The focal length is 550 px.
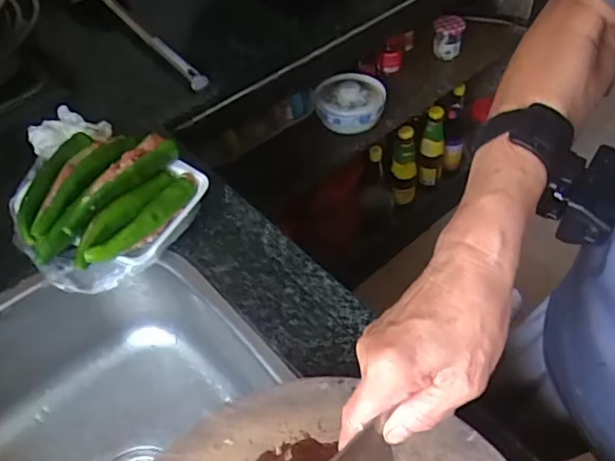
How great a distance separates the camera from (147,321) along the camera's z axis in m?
0.666

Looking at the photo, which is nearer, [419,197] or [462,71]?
[462,71]

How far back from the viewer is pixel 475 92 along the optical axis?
148.4 centimetres

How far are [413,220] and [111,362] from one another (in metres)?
1.006

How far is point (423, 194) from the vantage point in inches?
58.24

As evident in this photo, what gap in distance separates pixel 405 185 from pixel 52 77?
0.923 meters

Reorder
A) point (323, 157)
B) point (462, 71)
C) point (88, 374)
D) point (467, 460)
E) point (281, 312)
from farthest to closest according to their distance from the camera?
1. point (462, 71)
2. point (323, 157)
3. point (88, 374)
4. point (281, 312)
5. point (467, 460)

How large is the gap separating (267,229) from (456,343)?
0.321 m

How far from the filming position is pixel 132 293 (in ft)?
2.073

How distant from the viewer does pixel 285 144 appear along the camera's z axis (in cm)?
116.4

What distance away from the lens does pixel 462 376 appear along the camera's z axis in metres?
0.285

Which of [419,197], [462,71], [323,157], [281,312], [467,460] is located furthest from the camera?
[419,197]

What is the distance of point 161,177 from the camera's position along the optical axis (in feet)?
1.944

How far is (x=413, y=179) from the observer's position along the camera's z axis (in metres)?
1.465

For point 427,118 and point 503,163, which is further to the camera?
point 427,118

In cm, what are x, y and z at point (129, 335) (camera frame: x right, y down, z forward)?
(-21.3, 12.6, 66.7)

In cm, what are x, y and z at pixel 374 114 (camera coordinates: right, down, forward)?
(14.1, -24.3, 114.1)

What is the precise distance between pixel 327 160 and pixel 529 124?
85.4 cm

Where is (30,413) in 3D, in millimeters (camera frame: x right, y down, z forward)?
(-310, 206, 630)

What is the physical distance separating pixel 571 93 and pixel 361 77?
0.886 meters

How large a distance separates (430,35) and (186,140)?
0.789m

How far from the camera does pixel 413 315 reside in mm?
296

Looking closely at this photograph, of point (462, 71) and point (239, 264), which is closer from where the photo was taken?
point (239, 264)
